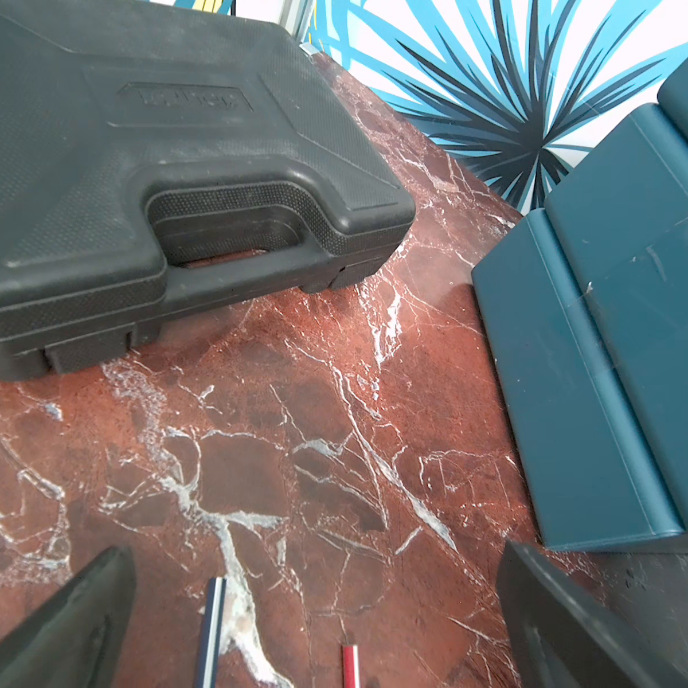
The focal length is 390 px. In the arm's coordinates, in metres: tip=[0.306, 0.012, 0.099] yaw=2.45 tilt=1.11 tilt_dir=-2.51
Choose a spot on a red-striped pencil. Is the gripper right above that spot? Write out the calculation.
Red-striped pencil: pixel (349, 648)
Where the gripper would land: (227, 581)
Offset right in the image ~ 0.055 m
Offset up in the image ~ -0.022 m
Image right, in the arm's axes = (cos(yaw), sin(yaw)) = (cos(2.45), sin(2.45)) = (-0.770, 0.638)
Image up, in the arm's axes = (-sin(yaw), cos(yaw)) = (-0.638, -0.770)
Move = offset right * image right + offset up * image up = 0.055 * (-0.770, 0.638) + (-0.022) * (-0.638, -0.770) = (-0.028, 0.052) m
Goal = tip + move = (0.306, 0.012) + (-0.028, 0.052) = (0.278, 0.064) m
Length of the move = sqrt((-0.028)**2 + 0.052**2) = 0.059 m
Lined up (within 0.02 m)? 0.059 >= 0.02, so no
